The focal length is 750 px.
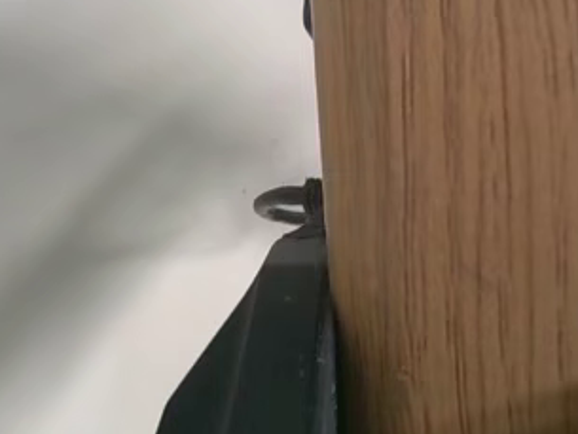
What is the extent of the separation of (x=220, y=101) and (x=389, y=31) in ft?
1.080

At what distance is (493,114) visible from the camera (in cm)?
6.6

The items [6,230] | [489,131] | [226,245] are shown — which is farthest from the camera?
[226,245]

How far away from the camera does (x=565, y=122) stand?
2.56 inches

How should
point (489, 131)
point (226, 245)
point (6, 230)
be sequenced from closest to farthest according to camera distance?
point (489, 131), point (6, 230), point (226, 245)

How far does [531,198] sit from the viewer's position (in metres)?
0.065

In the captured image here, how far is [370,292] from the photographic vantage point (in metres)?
0.070

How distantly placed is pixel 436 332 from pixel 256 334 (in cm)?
1.7

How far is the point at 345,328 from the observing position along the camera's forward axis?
0.073 metres

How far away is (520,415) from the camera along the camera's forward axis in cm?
6.7

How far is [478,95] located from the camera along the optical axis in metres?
0.066

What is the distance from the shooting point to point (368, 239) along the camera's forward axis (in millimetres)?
70

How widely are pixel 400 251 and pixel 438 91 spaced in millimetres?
15

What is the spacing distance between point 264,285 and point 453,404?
23mm

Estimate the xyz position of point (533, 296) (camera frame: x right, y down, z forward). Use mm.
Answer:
(22, 7, 66)

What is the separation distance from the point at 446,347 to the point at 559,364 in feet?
0.034

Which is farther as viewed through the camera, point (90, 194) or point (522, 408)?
point (90, 194)

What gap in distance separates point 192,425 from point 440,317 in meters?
0.023

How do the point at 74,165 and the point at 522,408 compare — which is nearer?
the point at 522,408

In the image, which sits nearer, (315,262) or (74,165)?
(315,262)

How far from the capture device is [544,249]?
65 millimetres

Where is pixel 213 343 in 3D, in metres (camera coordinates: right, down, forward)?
(-0.007, 0.012, 0.073)

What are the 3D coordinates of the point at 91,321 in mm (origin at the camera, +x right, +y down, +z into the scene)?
(-66, 35, 267)
